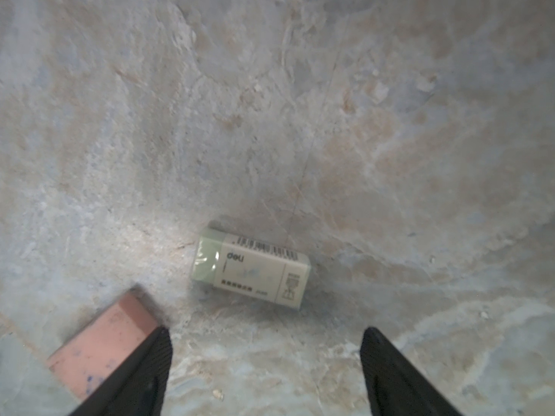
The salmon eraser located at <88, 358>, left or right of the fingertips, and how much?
Estimate: 7.6 cm to the left.

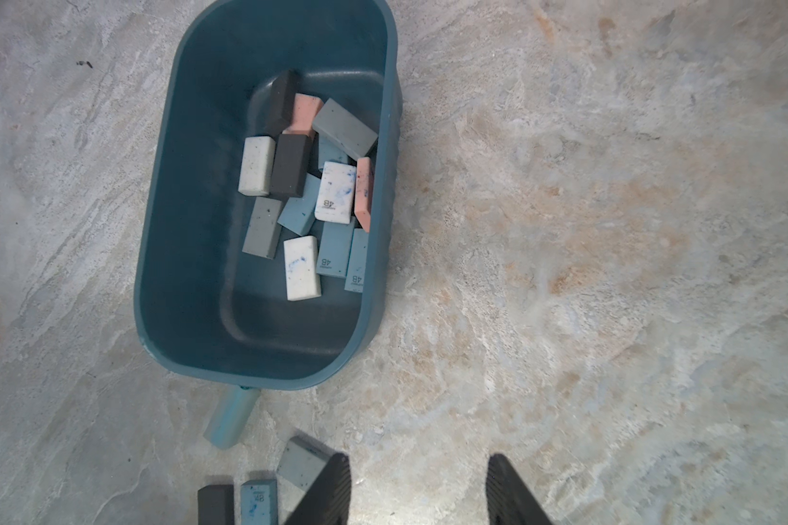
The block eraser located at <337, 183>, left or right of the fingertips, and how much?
Estimate: 6.4 cm to the left.

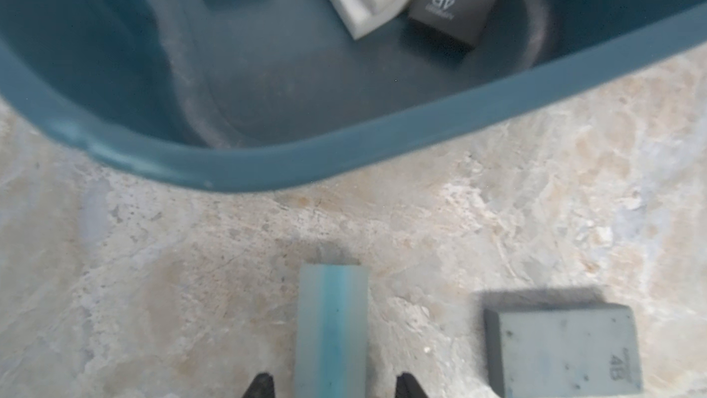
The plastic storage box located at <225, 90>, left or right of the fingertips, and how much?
Estimate: 3.8 cm to the left.

